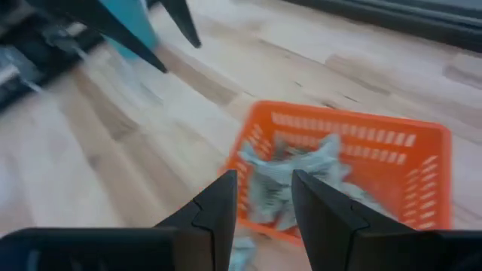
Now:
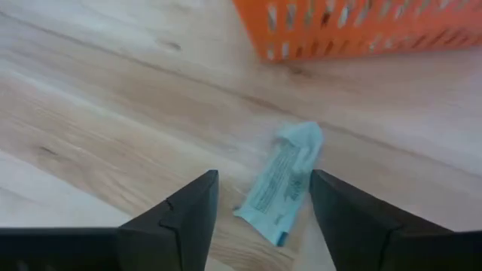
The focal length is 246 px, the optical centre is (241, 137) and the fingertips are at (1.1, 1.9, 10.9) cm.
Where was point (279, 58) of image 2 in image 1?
[252, 224]
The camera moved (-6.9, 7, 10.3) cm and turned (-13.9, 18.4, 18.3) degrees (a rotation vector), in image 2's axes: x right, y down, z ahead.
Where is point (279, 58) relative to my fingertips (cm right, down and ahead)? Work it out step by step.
In image 1: (252, 224)
Lens distortion: small
Without the rotation = (252, 224) rotated by (13.9, -18.4, -18.3) degrees = (191, 168)
Parallax in y = 168 − 58 = 110 px
Pixels from centre = 168 − 137 = 31 px
Depth = (focal length × move down − pixels from centre × move ahead) / parallax = (246 × 7 − 31 × 10.3) / 110 = (1722 − 319.3) / 110 = 1402.7 / 110 = 12.8 cm
Right of the camera = (x − centre x) × depth / focal length = (279 − 241) × 12.8 / 246 = 2.0 cm
Down from the camera = (y − centre y) × depth / focal length = (58 − 137) × 12.8 / 246 = -4.1 cm
From the fingertips = (right, down, depth) − fingertips = (2.0, -4.1, 12.8) − (1.1, 1.9, 10.9) = (0.9, -6.0, 1.9) cm
Between the fingers? no
